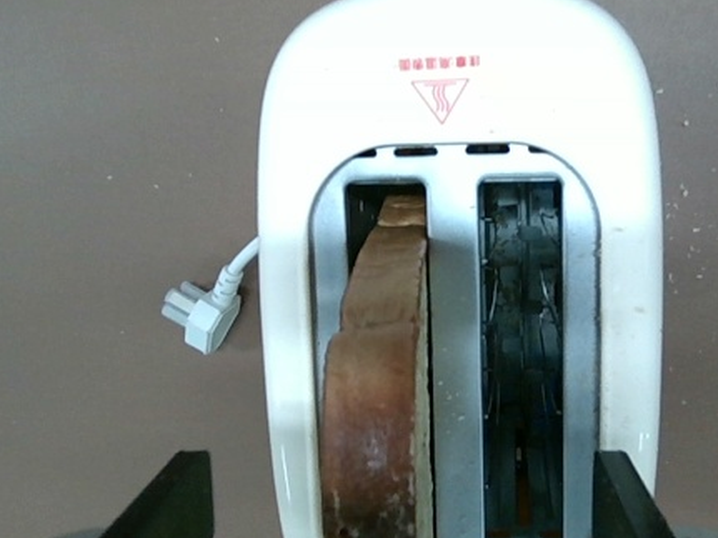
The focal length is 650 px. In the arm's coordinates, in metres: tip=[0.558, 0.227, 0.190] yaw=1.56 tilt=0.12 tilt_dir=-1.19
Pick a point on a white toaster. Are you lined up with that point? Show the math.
White toaster: at (457, 64)
Where the gripper would land: (404, 464)
Gap right in the image ≈ 0.012 m
Gap up in the image ≈ 0.103 m
Image right, in the arm's axes = (cos(yaw), sin(yaw)) = (cos(1.56), sin(1.56)) = (0.011, 1.000)
Image up, in the arm's axes = (-sin(yaw), cos(yaw)) = (-1.000, 0.011)
Move = gap right · image right + gap up · image up = 0.012 · (0.011, 1.000) + 0.103 · (-1.000, 0.011) = (-0.103, 0.013) m
New position = tip + move = (0.558, 0.227) + (-0.103, 0.013) = (0.455, 0.240) m
Distance to move = √((-0.103)² + 0.013²) = 0.104 m
Lined up (within 0.02 m)? 0.104 ≥ 0.02, so no
